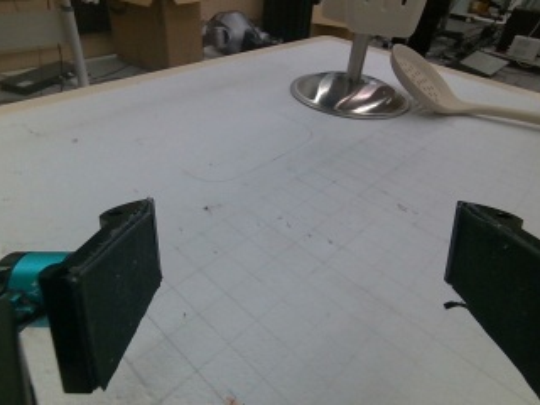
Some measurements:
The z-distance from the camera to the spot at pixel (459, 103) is 43.5 cm.
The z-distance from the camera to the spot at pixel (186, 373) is 16.6 cm.
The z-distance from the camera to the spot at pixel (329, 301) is 20.5 cm.
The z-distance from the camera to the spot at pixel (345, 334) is 18.9 cm.
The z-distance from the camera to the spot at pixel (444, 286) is 22.0 cm.
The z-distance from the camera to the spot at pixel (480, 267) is 8.8 cm.
